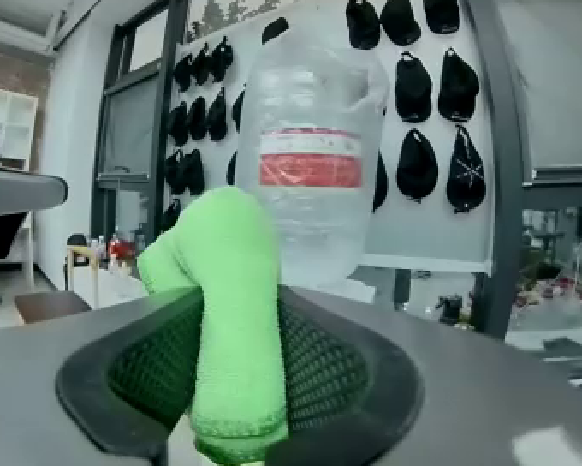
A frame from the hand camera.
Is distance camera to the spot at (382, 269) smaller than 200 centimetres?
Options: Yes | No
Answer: Yes
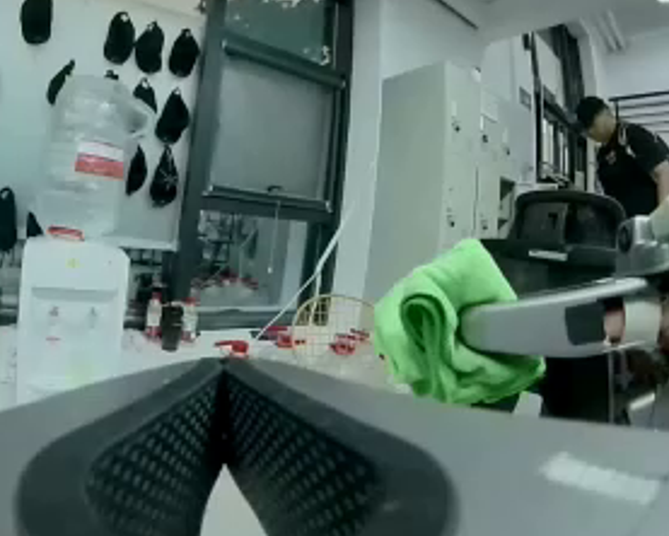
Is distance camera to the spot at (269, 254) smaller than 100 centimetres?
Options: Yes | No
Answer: No
